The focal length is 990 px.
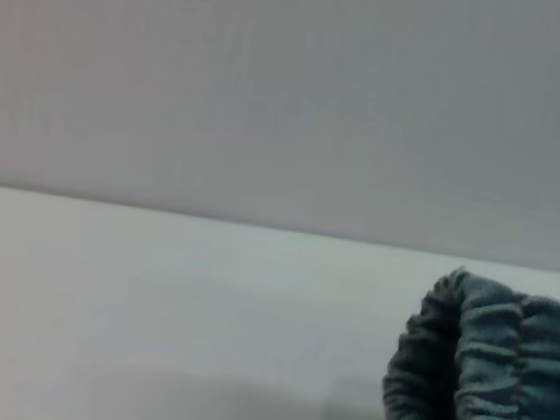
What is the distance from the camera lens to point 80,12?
301mm

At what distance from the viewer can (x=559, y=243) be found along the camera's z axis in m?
0.39

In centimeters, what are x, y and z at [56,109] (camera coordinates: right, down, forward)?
(-7.2, -3.2, 32.2)

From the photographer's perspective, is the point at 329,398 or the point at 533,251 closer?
the point at 329,398

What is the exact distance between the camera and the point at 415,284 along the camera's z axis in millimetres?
355

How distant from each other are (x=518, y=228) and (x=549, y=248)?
0.02m

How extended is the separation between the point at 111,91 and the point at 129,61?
0.52 inches

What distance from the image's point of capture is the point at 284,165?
34.8 cm

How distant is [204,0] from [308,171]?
0.08 metres

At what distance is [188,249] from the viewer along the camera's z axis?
1.100 feet

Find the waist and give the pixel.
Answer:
(494,394)

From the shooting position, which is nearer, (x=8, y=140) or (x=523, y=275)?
(x=8, y=140)

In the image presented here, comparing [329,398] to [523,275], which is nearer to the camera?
[329,398]

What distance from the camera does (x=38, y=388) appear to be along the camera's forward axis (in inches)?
10.80

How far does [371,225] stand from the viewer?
37.1cm

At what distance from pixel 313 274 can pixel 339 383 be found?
1.95 inches

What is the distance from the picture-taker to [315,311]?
0.33 metres

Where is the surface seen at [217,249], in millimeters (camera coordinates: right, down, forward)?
(-21, 14, 339)
